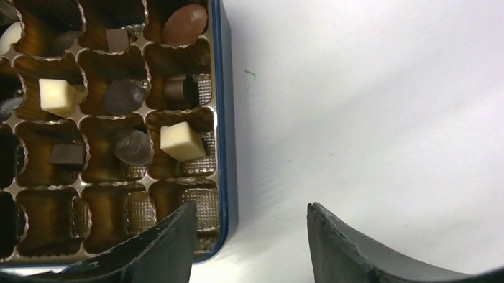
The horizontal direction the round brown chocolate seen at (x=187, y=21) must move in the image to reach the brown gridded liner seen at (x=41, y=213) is left.
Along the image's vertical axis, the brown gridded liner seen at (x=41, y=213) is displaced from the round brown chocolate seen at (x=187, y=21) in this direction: down.
